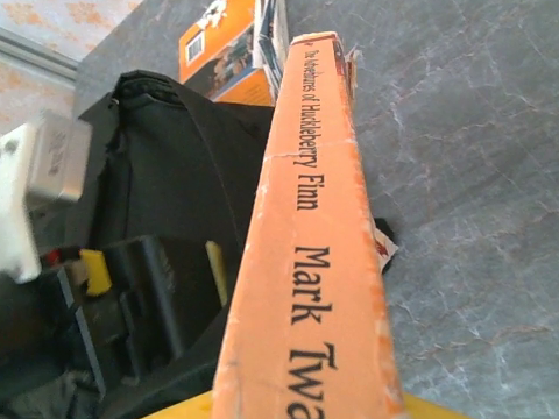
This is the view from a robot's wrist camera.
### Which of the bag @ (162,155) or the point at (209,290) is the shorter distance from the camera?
point at (209,290)

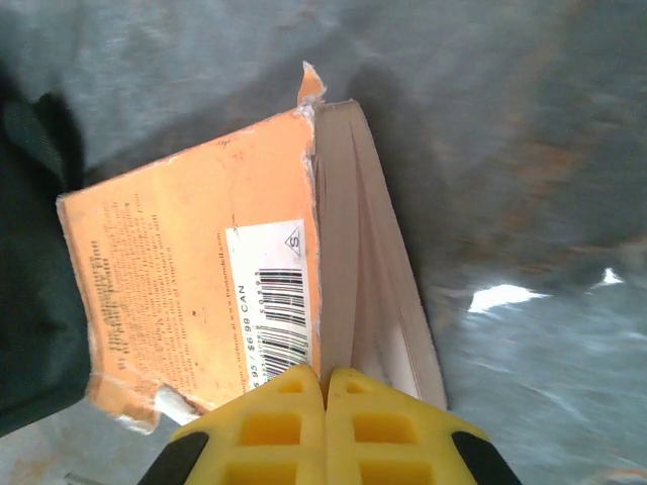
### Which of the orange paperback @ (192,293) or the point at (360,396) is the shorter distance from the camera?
point at (360,396)

